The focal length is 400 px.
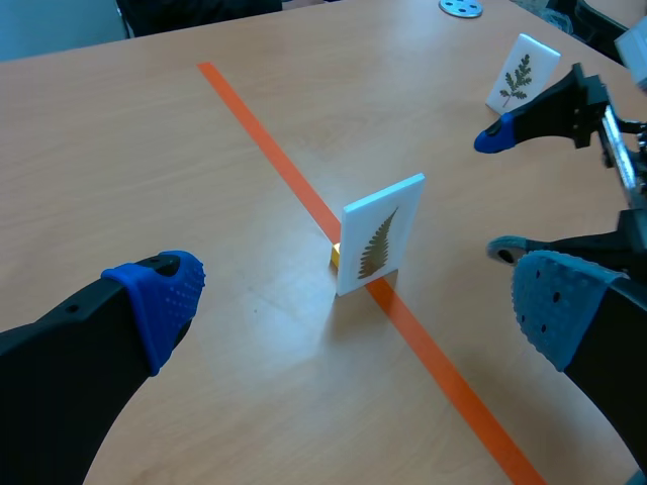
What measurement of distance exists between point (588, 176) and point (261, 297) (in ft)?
1.215

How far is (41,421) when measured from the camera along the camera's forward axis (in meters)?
0.065

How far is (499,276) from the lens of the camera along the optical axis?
13.58 inches

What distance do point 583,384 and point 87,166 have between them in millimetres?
417

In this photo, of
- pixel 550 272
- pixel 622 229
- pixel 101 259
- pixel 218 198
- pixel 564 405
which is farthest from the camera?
pixel 218 198

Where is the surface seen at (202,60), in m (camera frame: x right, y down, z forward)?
(-0.149, -0.229, 0.475)

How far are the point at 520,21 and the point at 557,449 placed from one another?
24.60 inches

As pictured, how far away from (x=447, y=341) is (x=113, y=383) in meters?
0.270

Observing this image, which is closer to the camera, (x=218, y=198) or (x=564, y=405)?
(x=564, y=405)

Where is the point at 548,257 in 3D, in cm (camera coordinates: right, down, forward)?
(5.3, 0.2, 9.5)

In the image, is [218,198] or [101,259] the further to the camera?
[218,198]

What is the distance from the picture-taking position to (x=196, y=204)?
1.178 ft

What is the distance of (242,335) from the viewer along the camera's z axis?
0.297 metres

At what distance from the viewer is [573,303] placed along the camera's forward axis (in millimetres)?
88

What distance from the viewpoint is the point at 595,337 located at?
83 mm

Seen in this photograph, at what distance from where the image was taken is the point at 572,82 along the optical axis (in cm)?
26.3

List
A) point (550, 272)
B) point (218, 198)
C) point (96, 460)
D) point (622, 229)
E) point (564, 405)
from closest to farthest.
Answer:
point (550, 272) < point (622, 229) < point (96, 460) < point (564, 405) < point (218, 198)

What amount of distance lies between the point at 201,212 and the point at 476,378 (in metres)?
0.265

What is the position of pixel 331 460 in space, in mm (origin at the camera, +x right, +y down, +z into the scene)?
(3, 137, 257)

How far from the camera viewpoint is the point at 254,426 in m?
0.264

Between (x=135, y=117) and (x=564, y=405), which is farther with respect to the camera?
(x=135, y=117)

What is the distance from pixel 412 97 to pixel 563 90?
0.728 feet

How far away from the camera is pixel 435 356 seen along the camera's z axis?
30.2 cm
